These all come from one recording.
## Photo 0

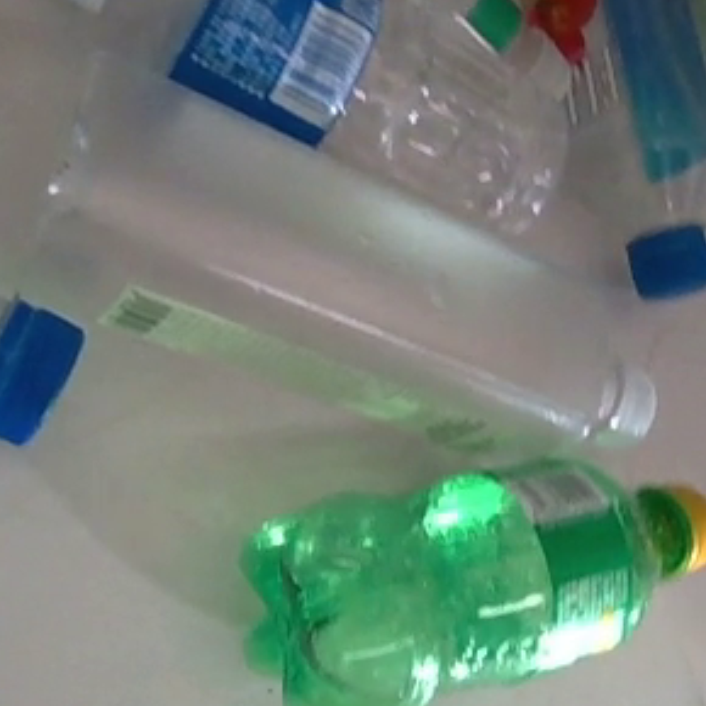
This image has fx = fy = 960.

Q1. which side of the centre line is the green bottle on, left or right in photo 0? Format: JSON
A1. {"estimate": "right"}

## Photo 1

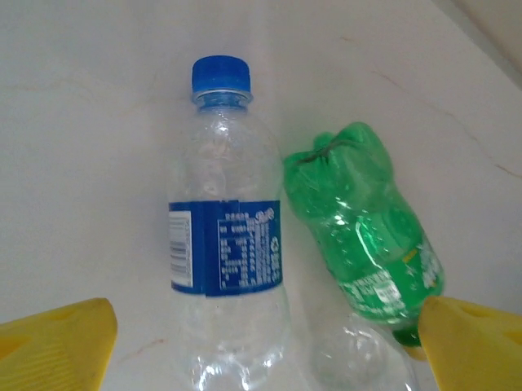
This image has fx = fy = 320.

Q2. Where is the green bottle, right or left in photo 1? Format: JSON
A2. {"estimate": "right"}

